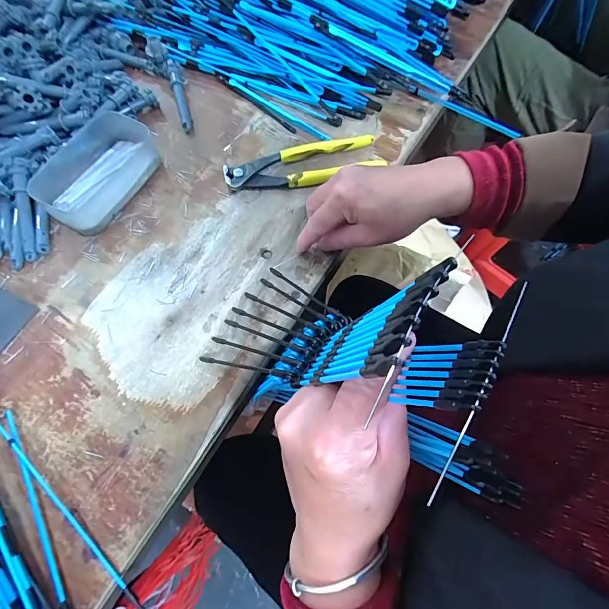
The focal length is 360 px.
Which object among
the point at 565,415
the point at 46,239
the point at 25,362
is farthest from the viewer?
the point at 46,239

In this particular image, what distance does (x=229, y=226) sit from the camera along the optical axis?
0.36 meters

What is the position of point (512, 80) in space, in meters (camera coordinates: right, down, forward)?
(0.356, -0.382, 0.621)

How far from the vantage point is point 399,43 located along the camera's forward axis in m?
0.40

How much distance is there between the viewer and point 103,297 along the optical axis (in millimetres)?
325

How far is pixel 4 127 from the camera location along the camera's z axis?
0.37 meters

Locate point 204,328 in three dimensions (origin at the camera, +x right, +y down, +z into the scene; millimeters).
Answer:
(-88, 21, 318)

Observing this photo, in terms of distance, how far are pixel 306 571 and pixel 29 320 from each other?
29.9 centimetres

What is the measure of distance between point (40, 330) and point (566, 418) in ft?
1.24

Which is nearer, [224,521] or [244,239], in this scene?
[244,239]

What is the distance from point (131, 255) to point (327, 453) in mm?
278

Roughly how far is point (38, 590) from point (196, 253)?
0.27 metres

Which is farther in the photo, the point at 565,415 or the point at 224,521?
the point at 224,521

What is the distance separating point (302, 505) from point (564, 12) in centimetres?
91.0

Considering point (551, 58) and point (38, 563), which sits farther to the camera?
point (551, 58)

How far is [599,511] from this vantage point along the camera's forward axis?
0.453ft

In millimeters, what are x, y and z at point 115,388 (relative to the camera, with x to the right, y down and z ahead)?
(-153, 68, 294)

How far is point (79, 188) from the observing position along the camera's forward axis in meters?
0.36

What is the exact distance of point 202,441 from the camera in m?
0.28

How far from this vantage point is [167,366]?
11.95 inches

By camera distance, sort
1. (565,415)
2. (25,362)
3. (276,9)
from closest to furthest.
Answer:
(565,415) → (25,362) → (276,9)

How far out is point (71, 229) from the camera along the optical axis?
351 mm

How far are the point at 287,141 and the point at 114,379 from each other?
0.985ft
